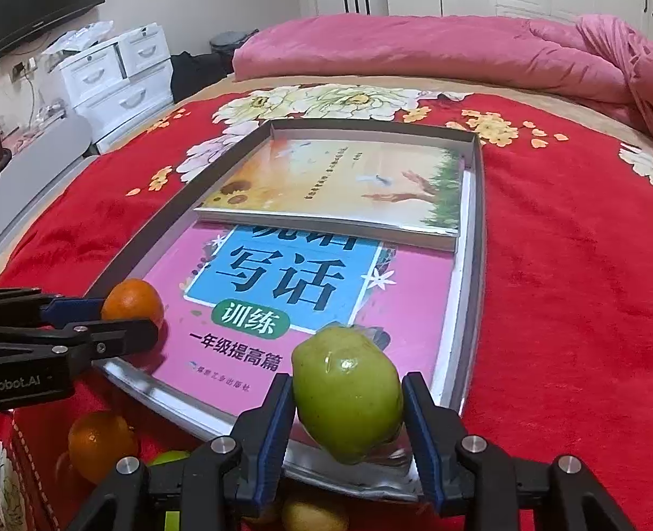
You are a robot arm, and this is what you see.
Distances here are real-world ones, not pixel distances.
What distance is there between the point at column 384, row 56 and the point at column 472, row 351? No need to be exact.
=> 63 cm
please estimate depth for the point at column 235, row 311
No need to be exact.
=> 19 cm
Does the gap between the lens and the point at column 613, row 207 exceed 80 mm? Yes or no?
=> yes
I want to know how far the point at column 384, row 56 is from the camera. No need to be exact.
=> 55 cm
